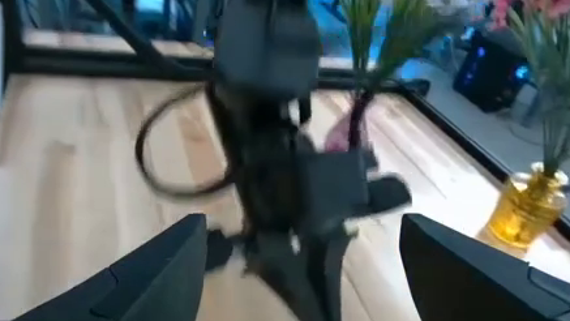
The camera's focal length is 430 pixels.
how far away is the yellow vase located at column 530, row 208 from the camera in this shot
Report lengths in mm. 527 mm, roughly.
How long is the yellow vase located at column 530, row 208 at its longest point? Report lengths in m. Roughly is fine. It comes to about 0.10 m.
